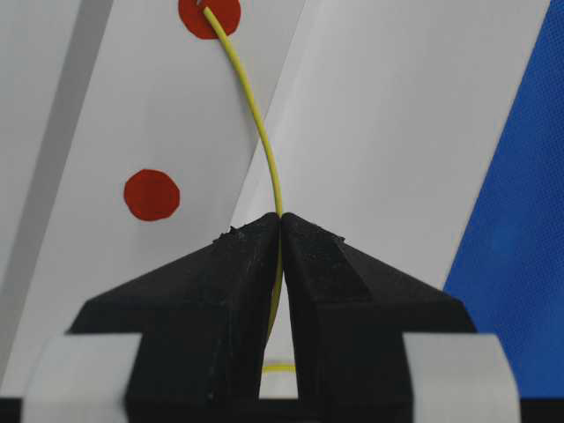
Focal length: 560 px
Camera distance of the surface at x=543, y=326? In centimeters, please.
21.9cm
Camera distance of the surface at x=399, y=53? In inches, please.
7.6in
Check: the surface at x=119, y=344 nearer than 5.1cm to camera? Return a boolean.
False
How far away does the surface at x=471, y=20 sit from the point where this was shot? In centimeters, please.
19.3cm
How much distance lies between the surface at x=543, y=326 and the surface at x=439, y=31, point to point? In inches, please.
4.8in
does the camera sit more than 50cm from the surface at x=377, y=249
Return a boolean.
False
